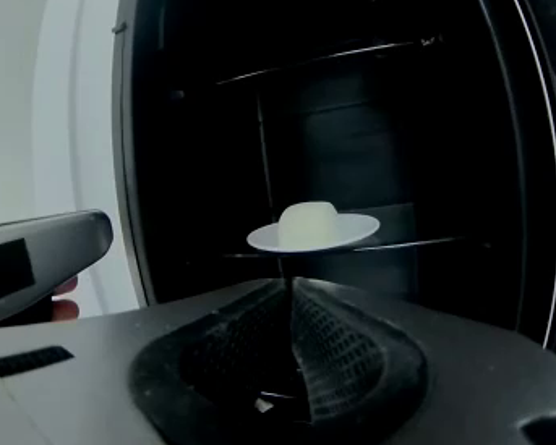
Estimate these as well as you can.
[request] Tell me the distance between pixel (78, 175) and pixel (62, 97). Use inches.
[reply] They're about 7.9 in apart.
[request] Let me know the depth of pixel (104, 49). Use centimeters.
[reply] Approximately 45.7 cm.
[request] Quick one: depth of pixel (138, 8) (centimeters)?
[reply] Estimated at 18.8 cm.
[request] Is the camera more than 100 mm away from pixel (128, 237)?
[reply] yes
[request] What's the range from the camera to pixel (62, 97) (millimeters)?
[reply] It's 437 mm away.
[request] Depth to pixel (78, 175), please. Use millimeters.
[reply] Roughly 497 mm from the viewpoint.
